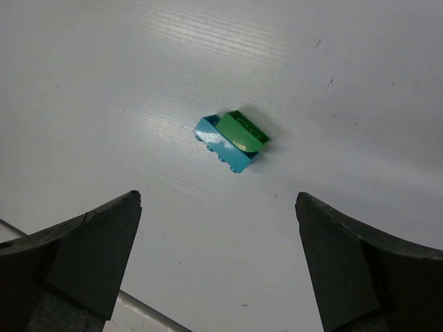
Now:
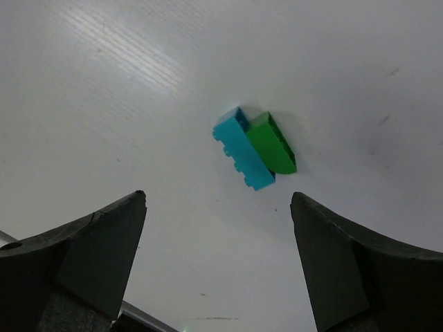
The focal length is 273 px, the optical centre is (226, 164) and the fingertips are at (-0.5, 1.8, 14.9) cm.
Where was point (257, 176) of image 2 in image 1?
[237, 161]
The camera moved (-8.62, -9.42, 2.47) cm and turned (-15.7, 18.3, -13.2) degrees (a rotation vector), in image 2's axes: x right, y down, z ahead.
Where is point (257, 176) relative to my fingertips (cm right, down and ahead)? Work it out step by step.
Match in image 1: (237, 161)
Lens distortion: small
Without the rotation = (237, 161) rotated by (15.7, -18.3, 13.2) degrees = (156, 75)
Shift in x = 156 - 257 = -101 px
Pixels from centre = 156 - 226 = -70 px
Depth = (focal length * move right - pixels from centre * move ahead) / shift = (273 * (-8.62) - (-70) * 2.47) / (-101) = (-2353.26 - (-172.9)) / (-101) = -2180.36 / (-101) = 21.6 cm
Right of the camera = (x - centre x) * depth / focal length = (257 - 226) * 21.6 / 273 = 2.5 cm
Down from the camera = (y - centre y) * depth / focal length = (176 - 164) * 21.6 / 273 = 0.9 cm
Offset = (right, down, depth) - fingertips = (2.5, 0.9, 21.6) - (-0.5, 1.8, 14.9) = (3.0, -0.9, 6.7) cm
Would the fingertips close on that exact spot? no
